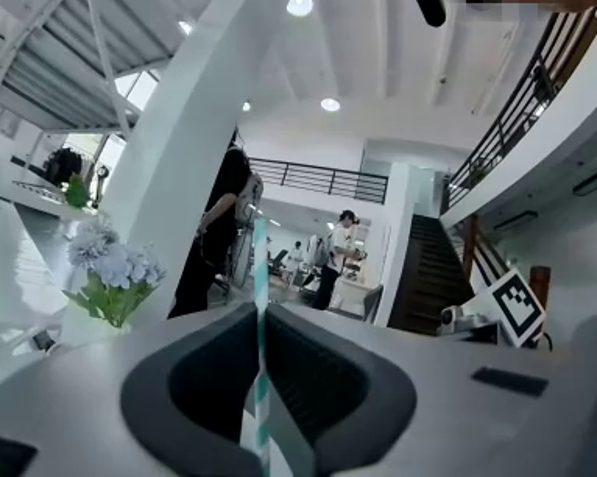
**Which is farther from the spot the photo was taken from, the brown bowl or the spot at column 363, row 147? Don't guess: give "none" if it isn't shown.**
none

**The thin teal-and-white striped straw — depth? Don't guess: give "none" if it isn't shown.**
Its depth is about 11cm.

